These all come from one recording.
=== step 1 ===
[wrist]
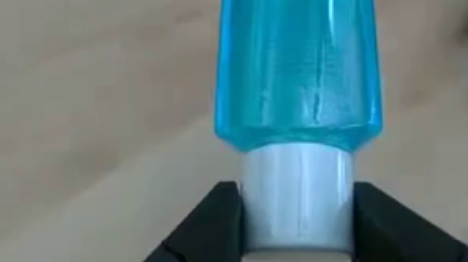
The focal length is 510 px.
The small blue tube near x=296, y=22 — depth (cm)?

The depth is 9.9 cm.

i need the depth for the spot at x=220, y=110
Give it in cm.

Approximately 10.2 cm.

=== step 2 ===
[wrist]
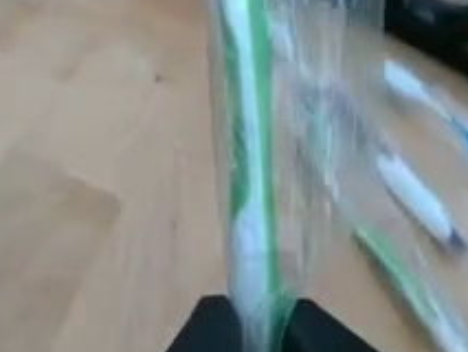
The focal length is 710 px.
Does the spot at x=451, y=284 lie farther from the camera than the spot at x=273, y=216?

Yep

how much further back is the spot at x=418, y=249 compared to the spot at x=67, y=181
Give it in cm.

Close to 7.0 cm.

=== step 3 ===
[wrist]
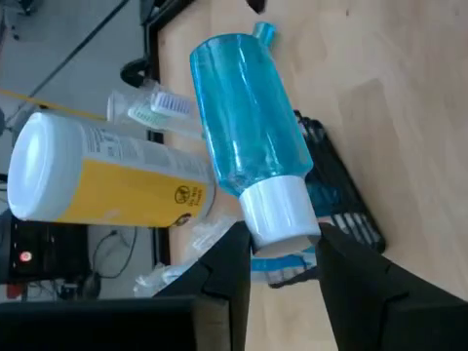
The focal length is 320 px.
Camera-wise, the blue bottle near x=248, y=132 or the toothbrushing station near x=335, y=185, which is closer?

Pretty sure it's the blue bottle.

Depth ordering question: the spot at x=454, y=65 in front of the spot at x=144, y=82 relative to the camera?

Yep

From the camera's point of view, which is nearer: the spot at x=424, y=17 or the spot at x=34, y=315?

Going with the spot at x=34, y=315.

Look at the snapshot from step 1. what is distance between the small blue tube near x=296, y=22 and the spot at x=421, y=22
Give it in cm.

They're about 16.4 cm apart.

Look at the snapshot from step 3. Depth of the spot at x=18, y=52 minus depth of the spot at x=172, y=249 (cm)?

Estimated 361.3 cm.

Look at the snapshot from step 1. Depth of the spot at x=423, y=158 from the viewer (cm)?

Around 19.7 cm.

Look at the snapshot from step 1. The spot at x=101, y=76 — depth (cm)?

Maybe 18.0 cm.

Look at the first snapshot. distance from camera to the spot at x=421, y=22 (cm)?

Looks like 24.1 cm.

